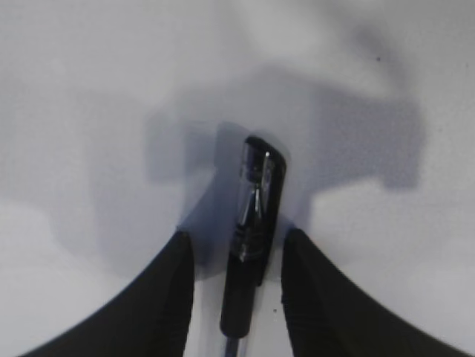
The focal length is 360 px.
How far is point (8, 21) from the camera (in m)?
0.093
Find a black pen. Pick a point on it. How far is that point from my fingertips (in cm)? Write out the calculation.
Where the fingertips would meet: pixel (235, 241), depth ≈ 12.1 cm
Black pen: pixel (256, 201), depth ≈ 10.6 cm
Forward = object depth - fingertip depth = 10.6 - 12.1 = -1.5 cm
Right of the fingertips ≈ 0.6 cm
Down from the fingertips ≈ -1.5 cm
Distance = sqrt(forward^2 + right^2 + down^2) = sqrt((-1.5)^2 + 0.6^2 + (-1.5)^2) = 2.2 cm
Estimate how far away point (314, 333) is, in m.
0.080
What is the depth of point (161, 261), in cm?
9.5
